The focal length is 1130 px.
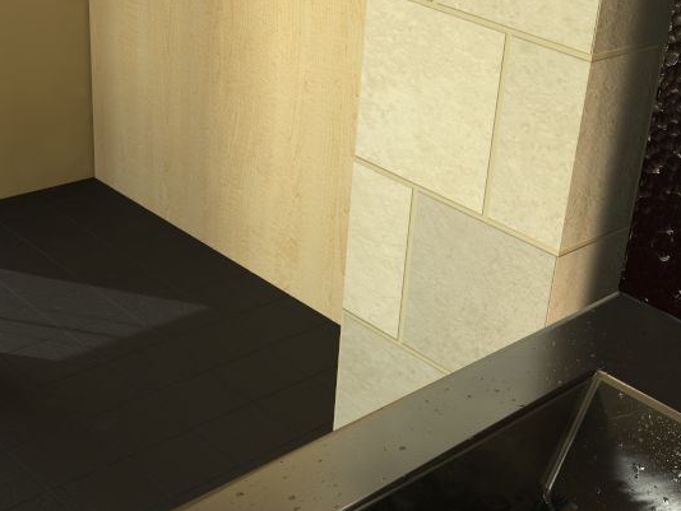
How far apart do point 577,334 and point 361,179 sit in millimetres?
847

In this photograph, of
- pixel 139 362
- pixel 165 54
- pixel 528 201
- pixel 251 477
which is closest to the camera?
pixel 251 477

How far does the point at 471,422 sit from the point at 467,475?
2.0 inches

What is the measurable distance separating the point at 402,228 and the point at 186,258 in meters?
1.12

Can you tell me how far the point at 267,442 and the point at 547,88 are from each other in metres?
0.98

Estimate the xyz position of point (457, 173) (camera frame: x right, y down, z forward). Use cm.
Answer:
(19, -13, 182)

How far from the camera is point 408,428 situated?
1.04 meters

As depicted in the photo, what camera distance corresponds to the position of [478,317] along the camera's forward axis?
1.87 meters

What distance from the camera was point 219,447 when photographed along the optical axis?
7.35 ft

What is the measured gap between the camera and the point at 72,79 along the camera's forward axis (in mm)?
3206

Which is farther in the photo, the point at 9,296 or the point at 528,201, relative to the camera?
the point at 9,296

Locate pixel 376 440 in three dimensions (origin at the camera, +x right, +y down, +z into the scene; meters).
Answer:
(0.03, 0.17, 1.02)

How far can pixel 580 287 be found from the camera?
1.79 meters

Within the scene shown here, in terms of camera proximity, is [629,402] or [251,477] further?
[629,402]

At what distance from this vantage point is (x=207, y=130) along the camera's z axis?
114 inches

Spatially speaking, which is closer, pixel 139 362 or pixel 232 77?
pixel 139 362

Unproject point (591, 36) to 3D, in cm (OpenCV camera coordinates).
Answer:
(35, -31, 156)

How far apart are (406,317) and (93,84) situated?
1.58 metres

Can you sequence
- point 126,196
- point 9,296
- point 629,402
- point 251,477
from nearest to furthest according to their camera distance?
point 251,477, point 629,402, point 9,296, point 126,196

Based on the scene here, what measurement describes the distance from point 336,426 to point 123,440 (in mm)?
412

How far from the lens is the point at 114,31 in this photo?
3.09 m

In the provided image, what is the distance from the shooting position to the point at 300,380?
8.11 feet

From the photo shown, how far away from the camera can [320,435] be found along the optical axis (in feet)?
7.53
